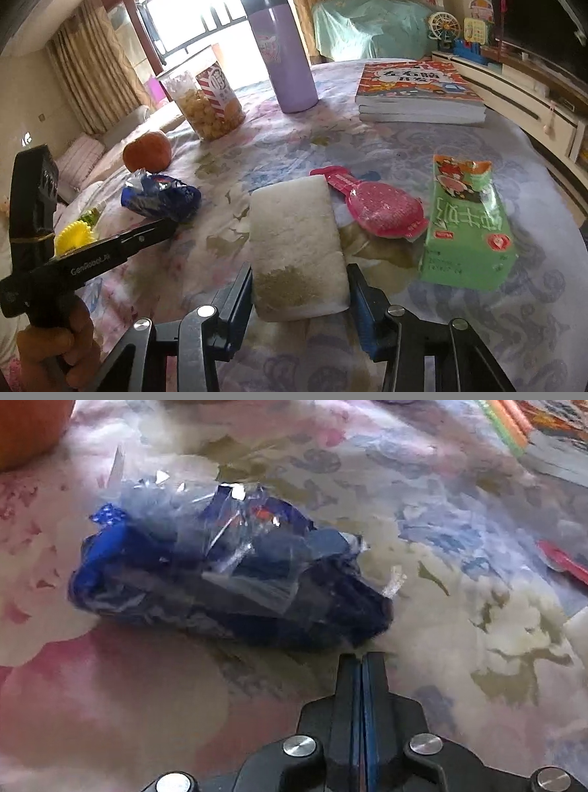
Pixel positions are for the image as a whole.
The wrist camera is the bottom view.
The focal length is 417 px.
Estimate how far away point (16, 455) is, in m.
0.16
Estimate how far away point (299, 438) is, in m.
0.24
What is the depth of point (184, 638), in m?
0.14
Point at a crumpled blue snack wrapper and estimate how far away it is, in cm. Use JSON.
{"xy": [229, 571], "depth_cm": 11.4}
